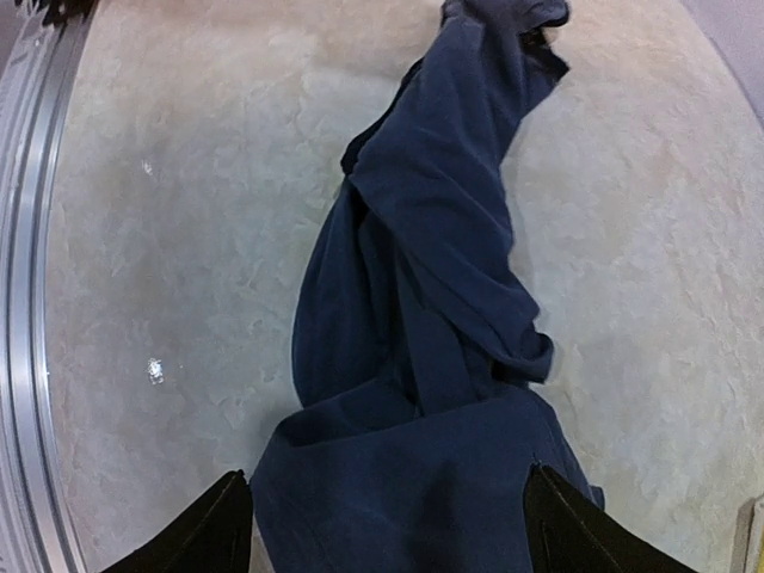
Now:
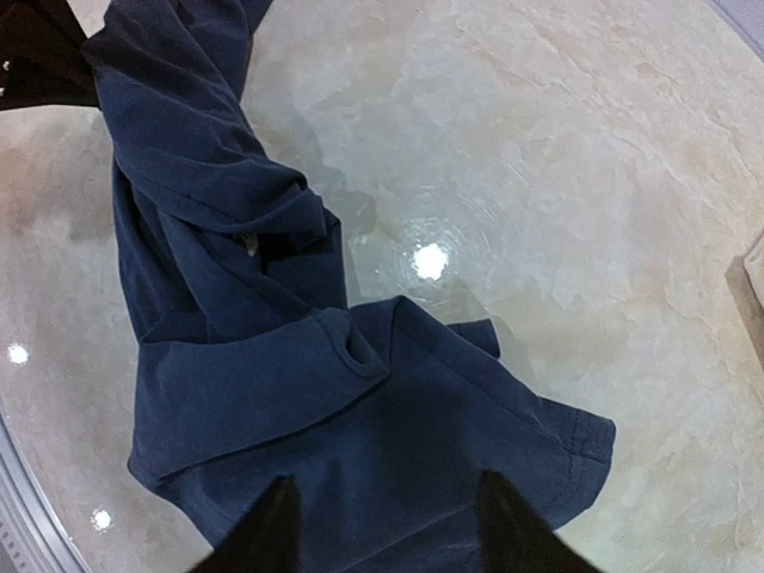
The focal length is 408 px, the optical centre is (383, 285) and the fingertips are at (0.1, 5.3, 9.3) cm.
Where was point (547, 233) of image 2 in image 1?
[658, 436]
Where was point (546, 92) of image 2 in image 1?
[702, 324]
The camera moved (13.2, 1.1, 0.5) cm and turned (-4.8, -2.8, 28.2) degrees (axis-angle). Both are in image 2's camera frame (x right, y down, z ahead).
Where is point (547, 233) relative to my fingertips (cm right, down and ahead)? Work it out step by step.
Same point in image 1: (658, 436)
Lens distortion: too large to triangulate
Depth ≈ 21.0 cm
Right of the camera ≈ 8.9 cm
Down from the camera ≈ -2.8 cm
Offset = (right, down, depth) − fingertips = (8.9, -2.8, 21.0) − (0.1, 5.3, 9.3) = (8.8, -8.1, 11.7) cm
Between the fingers? no
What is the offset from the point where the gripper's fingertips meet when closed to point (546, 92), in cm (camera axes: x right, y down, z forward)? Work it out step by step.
Same point in image 1: (702, 324)
Lens distortion: too large to triangulate
Depth ≈ 22.2 cm
Right of the camera ≈ 10.2 cm
Down from the camera ≈ -12.0 cm
Offset = (right, down, depth) − fingertips = (10.2, -12.0, 22.2) − (0.1, 5.3, 9.3) = (10.1, -17.3, 12.9) cm
Between the fingers? no
